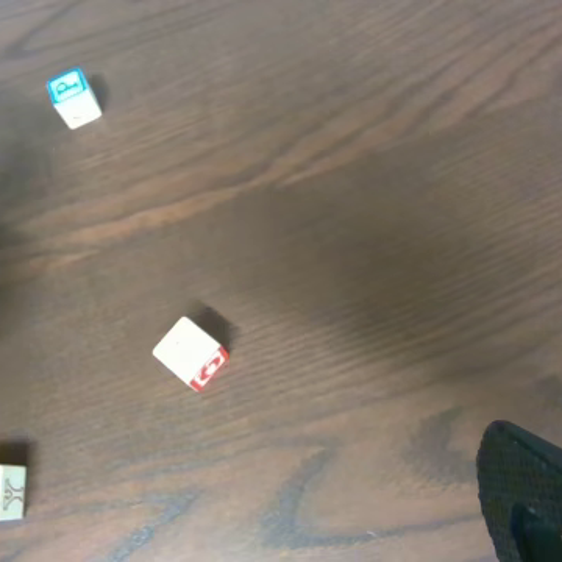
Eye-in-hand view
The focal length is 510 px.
Measured only along the gripper's pointing direction, how far away from the fingertips is the red-and-white block at (189, 352)? -> Roughly 18.3 cm
Is the red-and-white block at (189, 352) found on the right side of the jaws from the camera's view? -> No
